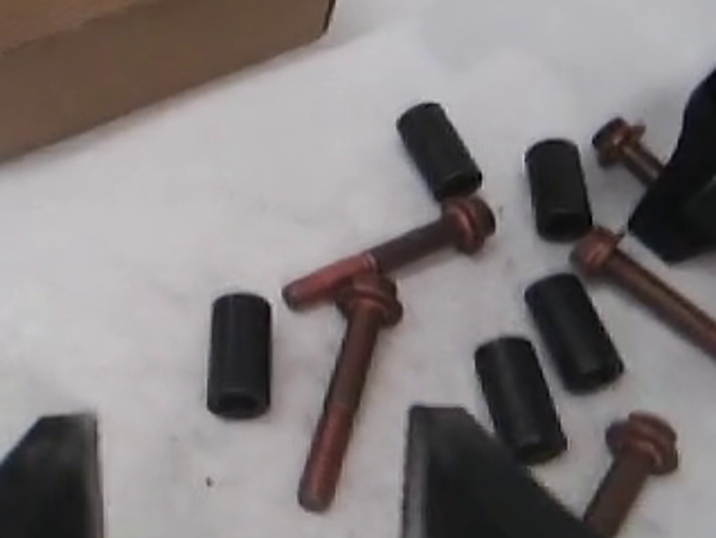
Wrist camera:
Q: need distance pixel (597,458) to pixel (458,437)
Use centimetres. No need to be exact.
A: 23 cm
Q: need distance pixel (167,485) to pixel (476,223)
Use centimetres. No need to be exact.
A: 13 cm
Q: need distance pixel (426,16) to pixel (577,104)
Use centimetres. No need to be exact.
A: 7 cm
